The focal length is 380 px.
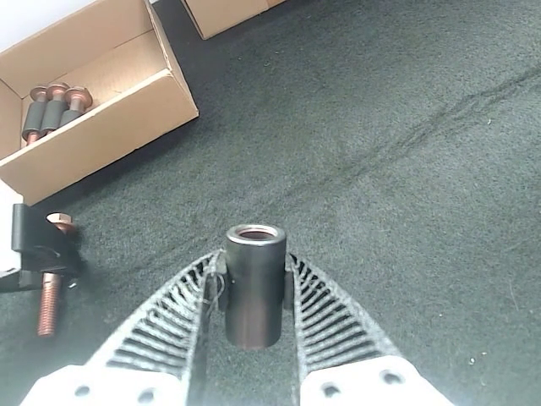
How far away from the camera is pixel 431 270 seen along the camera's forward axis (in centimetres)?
18.0

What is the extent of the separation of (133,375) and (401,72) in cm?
23.6

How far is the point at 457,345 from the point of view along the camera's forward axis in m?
0.161

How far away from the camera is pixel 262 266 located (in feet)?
0.385

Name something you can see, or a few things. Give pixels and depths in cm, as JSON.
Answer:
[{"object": "open brown cardboard box", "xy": [102, 127], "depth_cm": 25.6}]

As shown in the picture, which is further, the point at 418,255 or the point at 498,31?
the point at 498,31

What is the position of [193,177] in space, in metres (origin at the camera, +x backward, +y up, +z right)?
(-0.259, 0.013, -0.049)

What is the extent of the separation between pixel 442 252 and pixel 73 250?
21.5 cm

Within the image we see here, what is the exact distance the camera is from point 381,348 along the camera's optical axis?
8.7 cm

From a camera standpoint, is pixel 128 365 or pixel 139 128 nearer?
pixel 128 365

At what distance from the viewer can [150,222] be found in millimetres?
251

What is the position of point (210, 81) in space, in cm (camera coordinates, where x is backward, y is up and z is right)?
(-30.4, 9.1, -4.5)

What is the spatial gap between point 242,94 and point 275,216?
0.110m

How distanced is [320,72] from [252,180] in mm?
96

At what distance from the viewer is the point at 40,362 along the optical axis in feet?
0.735

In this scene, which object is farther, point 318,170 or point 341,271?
point 318,170

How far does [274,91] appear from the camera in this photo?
0.906 feet

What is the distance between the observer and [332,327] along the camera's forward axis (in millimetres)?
93
